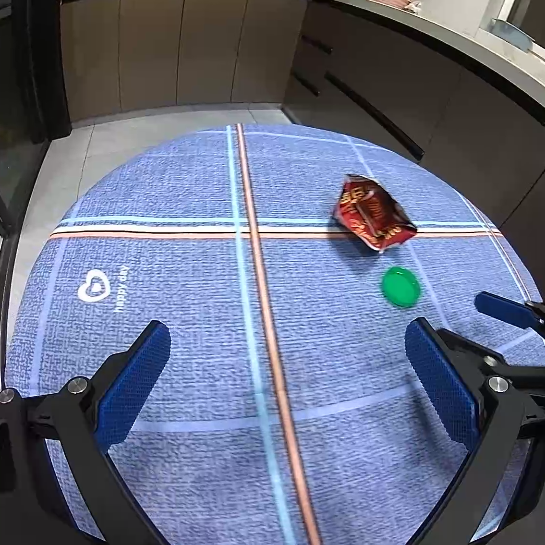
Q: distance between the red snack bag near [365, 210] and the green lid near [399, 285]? 77 mm
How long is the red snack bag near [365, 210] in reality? 75 mm
